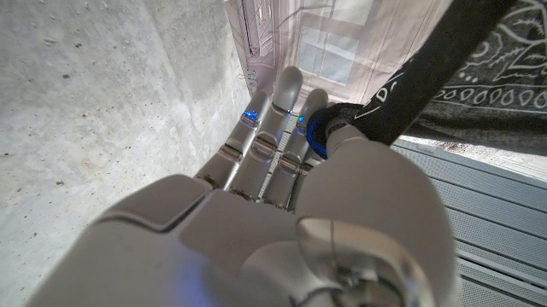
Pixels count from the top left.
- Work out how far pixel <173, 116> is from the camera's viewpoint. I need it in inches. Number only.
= 24.0
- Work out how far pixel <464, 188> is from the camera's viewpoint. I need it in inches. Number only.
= 54.6
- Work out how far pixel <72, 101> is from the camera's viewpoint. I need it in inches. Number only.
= 14.0
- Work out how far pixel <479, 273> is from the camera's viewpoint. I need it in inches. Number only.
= 43.8
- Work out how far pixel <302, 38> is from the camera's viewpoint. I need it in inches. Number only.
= 22.0
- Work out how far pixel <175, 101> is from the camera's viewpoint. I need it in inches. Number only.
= 23.6
